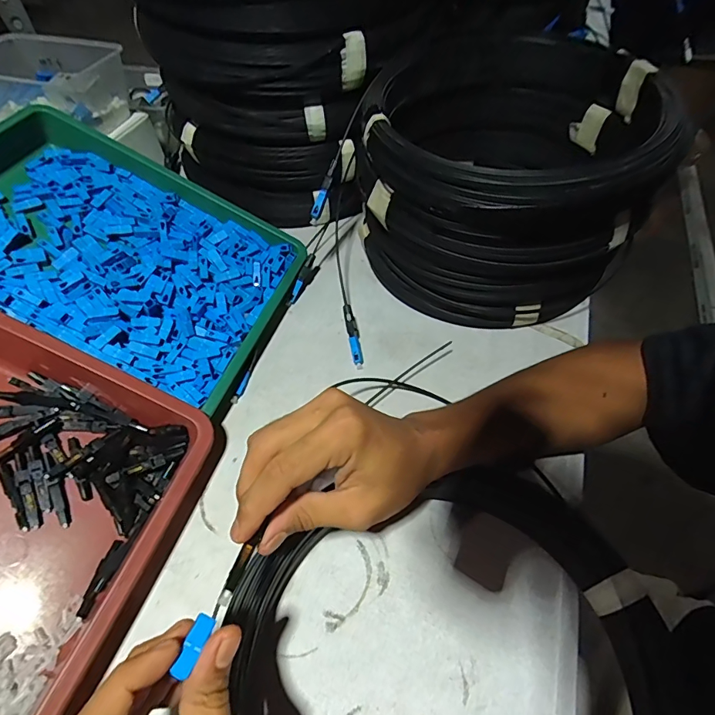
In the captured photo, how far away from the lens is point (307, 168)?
1.584 ft

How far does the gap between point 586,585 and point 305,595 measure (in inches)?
7.47

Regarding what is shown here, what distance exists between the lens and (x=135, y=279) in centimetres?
41.6

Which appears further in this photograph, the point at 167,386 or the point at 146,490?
the point at 167,386

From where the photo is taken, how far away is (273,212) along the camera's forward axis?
538 mm

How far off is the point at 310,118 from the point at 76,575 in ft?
1.454

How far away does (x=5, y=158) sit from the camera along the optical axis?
1.437 feet

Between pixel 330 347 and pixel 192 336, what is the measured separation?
0.133 m

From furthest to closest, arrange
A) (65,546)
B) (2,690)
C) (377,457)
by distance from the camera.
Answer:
(65,546) → (2,690) → (377,457)

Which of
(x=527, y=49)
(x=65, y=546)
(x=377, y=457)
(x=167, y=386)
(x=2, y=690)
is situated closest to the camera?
(x=377, y=457)

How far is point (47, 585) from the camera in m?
0.306

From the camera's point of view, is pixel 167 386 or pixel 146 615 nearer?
pixel 146 615

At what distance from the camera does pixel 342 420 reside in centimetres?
23.2

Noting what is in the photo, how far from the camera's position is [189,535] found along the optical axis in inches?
13.15

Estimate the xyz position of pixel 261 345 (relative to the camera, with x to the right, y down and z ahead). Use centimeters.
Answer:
(-9.7, -1.2, 43.6)

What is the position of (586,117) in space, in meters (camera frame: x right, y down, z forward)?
(0.235, -0.246, 0.446)

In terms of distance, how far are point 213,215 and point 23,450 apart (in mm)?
289

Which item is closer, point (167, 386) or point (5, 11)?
point (167, 386)

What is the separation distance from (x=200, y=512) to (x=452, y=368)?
0.824ft

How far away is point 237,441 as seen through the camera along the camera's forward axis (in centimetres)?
37.8

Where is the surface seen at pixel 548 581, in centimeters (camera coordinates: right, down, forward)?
(13.2, 15.6, 30.1)

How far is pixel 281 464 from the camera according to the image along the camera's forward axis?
8.85 inches

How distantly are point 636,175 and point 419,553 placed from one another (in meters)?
0.310
